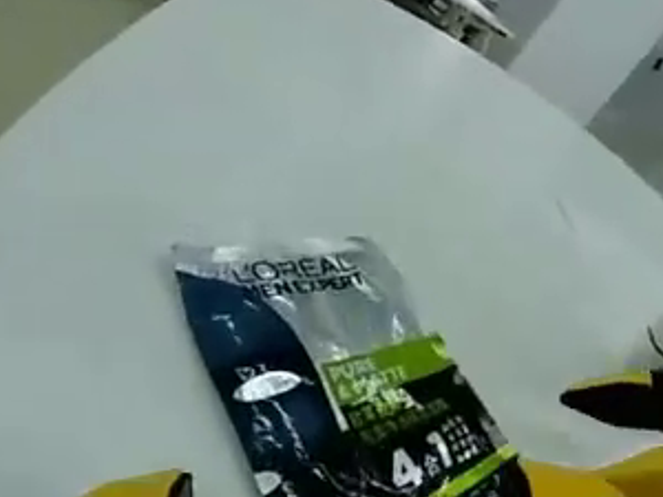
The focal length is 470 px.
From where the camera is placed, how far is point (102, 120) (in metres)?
0.220

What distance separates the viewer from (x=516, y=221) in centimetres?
37.4

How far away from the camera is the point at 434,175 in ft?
1.164

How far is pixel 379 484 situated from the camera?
6.04 inches

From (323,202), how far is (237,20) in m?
0.250

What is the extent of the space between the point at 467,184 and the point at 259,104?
182 mm

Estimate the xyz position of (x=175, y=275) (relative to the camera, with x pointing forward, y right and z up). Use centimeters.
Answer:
(17.8, -6.2, -1.0)

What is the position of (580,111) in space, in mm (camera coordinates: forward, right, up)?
(2530, 1542, 866)

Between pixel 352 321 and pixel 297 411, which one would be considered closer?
pixel 297 411

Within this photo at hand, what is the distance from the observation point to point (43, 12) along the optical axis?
1583mm

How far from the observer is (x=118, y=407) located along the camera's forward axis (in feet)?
0.433

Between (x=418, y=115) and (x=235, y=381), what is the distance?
1.134 feet

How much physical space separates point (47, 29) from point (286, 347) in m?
1.988

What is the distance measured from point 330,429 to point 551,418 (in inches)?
5.51

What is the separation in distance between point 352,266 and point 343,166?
0.293ft

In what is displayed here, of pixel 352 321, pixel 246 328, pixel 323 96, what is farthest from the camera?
pixel 323 96

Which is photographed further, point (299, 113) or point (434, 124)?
point (434, 124)

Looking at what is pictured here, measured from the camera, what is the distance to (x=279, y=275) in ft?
0.673

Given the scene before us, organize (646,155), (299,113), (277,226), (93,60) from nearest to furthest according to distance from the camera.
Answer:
(277,226) → (93,60) → (299,113) → (646,155)

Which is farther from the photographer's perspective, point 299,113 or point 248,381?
point 299,113

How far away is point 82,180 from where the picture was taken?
0.187m

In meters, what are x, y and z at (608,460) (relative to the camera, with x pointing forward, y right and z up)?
(0.222, 0.165, -0.126)

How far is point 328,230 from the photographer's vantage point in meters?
0.245
